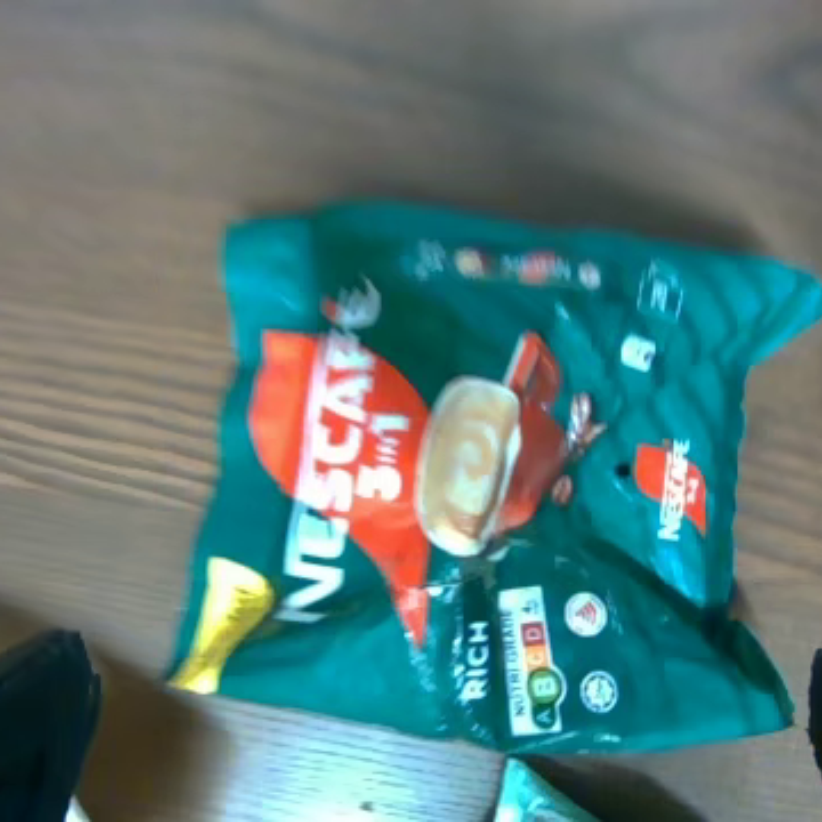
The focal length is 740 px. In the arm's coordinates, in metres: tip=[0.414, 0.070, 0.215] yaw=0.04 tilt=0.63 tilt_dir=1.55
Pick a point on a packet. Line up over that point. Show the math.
Packet: pixel (462, 571)
Going straight down, the gripper lands at: (425, 592)
Offset right in the picture ≈ 0.011 m
Offset up in the picture ≈ 0.008 m
Picture right, in the arm's axes = (cos(yaw), sin(yaw)) = (cos(0.04), sin(0.04)) = (0.999, 0.040)
Picture up, in the arm's axes = (-sin(yaw), cos(yaw)) = (-0.040, 0.999)
Move = offset right × picture right + offset up × picture up = 0.011 × (0.999, 0.040) + 0.008 × (-0.040, 0.999) = (0.011, 0.008) m
Goal = tip + move = (0.414, 0.070) + (0.011, 0.008) = (0.425, 0.078) m
Length of the move = √(0.011² + 0.008²) = 0.014 m
Lined up before the move (within 0.02 m)? 0.014 < 0.02, so yes
